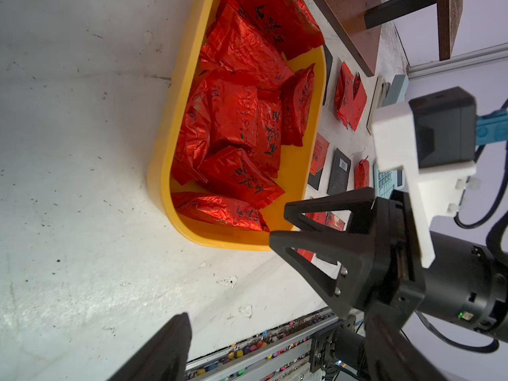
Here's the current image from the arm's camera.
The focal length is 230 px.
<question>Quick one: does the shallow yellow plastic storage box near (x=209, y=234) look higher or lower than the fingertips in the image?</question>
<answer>higher</answer>
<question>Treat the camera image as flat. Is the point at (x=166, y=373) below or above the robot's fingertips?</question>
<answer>below</answer>
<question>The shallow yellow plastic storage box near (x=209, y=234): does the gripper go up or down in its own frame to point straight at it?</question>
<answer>down</answer>
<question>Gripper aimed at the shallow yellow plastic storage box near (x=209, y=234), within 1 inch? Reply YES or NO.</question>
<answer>NO</answer>
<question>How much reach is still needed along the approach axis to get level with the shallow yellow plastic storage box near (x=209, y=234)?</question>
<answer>9.4 centimetres</answer>
